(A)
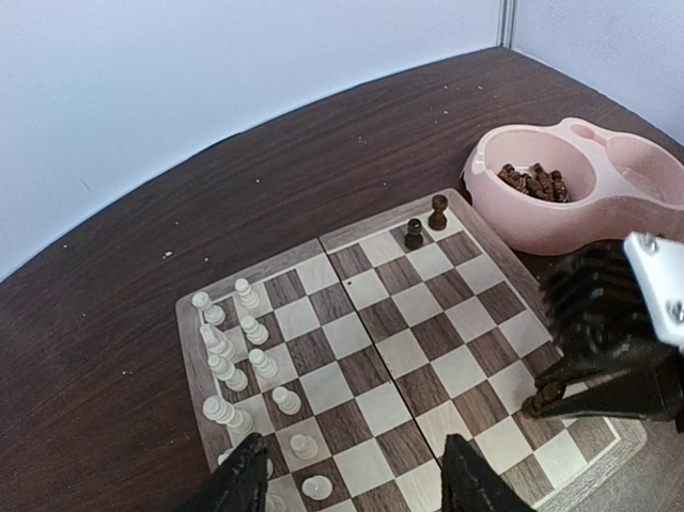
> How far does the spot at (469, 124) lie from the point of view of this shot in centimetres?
Approximately 45.2 centimeters
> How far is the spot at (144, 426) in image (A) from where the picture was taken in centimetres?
Approximately 25.2 centimeters
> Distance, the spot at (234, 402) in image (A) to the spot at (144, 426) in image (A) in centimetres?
Approximately 10.2 centimeters
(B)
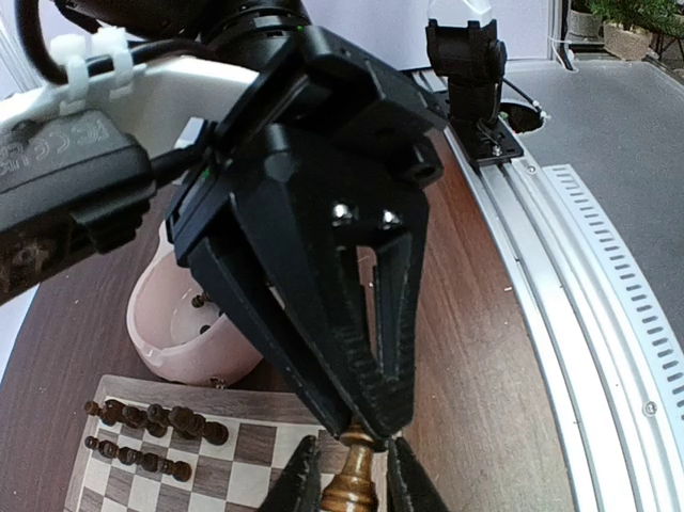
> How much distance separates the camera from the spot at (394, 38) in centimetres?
Approximately 53.5 centimeters
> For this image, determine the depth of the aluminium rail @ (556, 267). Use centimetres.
Approximately 28.3 centimeters
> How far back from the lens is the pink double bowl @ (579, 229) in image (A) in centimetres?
Approximately 29.1 centimeters
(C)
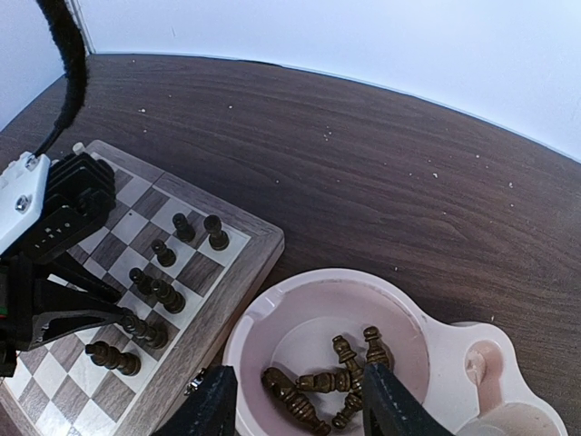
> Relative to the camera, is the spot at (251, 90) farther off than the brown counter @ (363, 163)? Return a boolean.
True
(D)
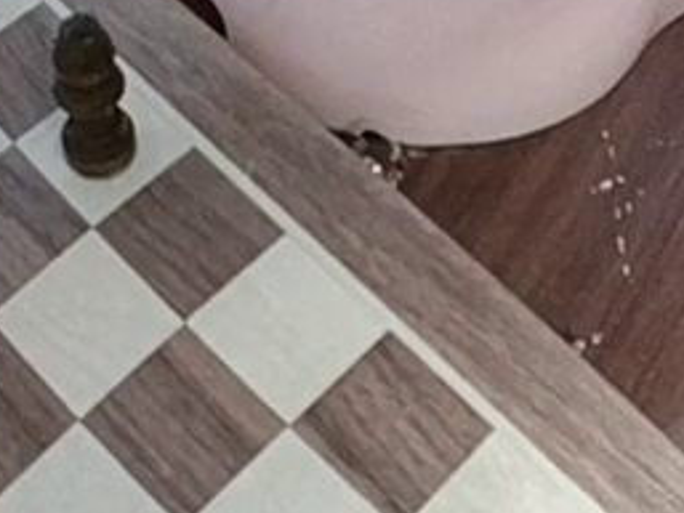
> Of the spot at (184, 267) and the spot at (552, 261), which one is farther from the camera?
The spot at (552, 261)
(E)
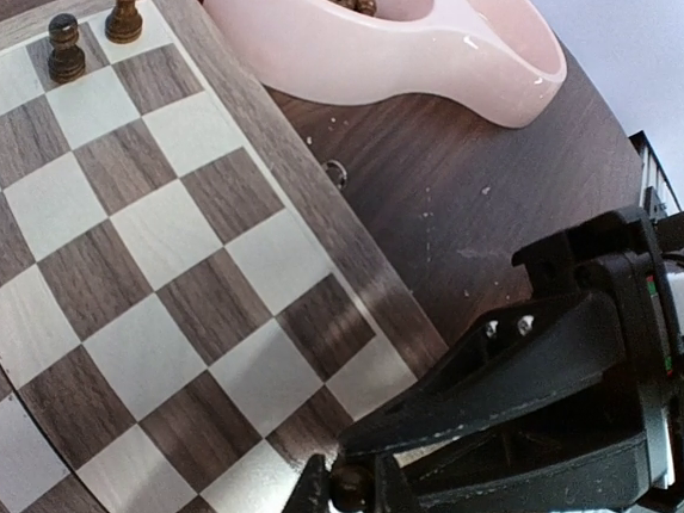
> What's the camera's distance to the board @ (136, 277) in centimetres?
Approximately 12.1 centimeters
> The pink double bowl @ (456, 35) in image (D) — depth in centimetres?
Approximately 20.6 centimeters
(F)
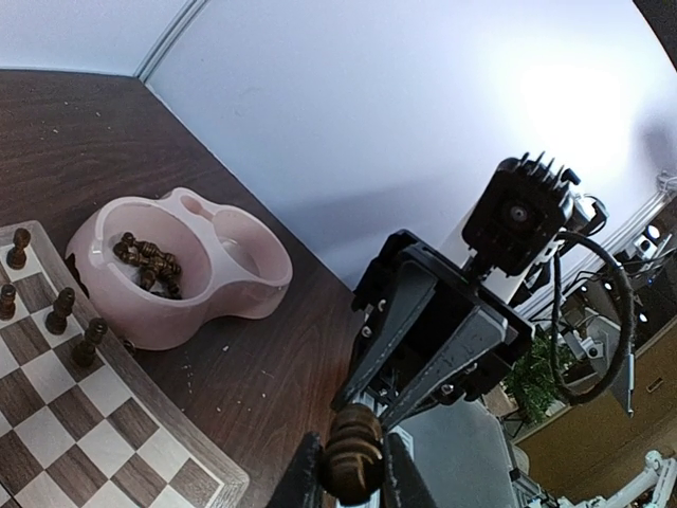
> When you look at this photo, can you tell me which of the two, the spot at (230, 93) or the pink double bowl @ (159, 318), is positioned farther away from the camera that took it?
The spot at (230, 93)
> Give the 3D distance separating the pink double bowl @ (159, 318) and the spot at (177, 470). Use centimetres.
Approximately 12.6 centimeters
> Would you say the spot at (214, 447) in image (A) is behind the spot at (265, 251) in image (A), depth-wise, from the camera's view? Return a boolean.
False
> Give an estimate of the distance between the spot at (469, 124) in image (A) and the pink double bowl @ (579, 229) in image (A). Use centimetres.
Approximately 23.4 centimeters
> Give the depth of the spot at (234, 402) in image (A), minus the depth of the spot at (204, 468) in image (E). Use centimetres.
12.5 centimeters
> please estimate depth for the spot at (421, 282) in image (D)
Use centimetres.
Approximately 19.2 centimeters
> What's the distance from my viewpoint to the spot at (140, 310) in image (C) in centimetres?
Approximately 21.5 centimeters
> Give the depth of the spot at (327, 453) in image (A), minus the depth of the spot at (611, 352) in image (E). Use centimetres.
12.6 centimeters
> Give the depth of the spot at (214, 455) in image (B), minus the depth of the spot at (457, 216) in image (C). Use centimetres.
-7.5 centimeters
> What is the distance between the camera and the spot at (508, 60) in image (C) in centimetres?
Approximately 33.8 centimeters
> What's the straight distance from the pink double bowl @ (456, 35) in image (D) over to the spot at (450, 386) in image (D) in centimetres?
Approximately 8.3 centimeters
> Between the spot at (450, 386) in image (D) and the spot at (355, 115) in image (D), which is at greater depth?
The spot at (355, 115) in image (D)
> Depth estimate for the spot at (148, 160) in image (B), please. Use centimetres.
Approximately 6.6 centimeters
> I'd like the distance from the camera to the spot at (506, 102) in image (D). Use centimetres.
Approximately 22.6 centimeters
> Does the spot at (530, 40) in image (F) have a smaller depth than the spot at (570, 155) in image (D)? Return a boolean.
False
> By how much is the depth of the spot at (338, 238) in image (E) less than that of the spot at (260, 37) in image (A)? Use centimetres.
28.0 centimeters
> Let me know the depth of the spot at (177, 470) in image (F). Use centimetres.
Approximately 20.2 centimeters
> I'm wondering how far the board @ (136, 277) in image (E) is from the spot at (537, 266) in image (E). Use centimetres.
Approximately 14.5 centimeters
